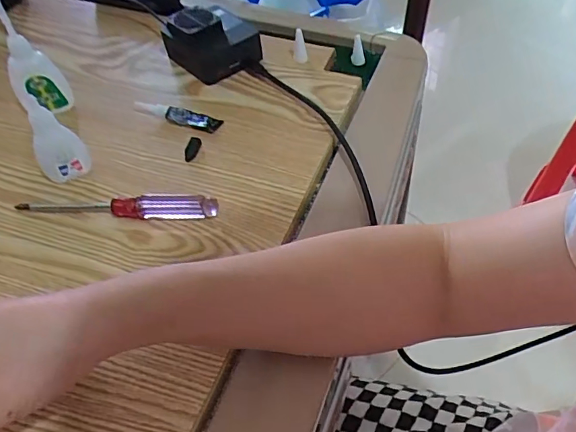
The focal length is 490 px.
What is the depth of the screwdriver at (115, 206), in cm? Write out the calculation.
Edges: (14, 207), (219, 207)
Actual span across the line of sight ≈ 15.8 cm
Apparent span = 219 − 14 = 205 px
Depth = focal length × actual span ÷ apparent span = 490 × 15.8 ÷ 205 = 37.8 cm
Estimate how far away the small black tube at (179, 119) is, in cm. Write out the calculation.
Edges: (134, 103), (219, 127)
Actual span across the line of sight ≈ 8.1 cm
Apparent span = √((219 − 134)² + (127 − 103)²) = 88 px
Depth = focal length × actual span ÷ apparent span = 490 × 8.1 ÷ 88 = 45.1 cm
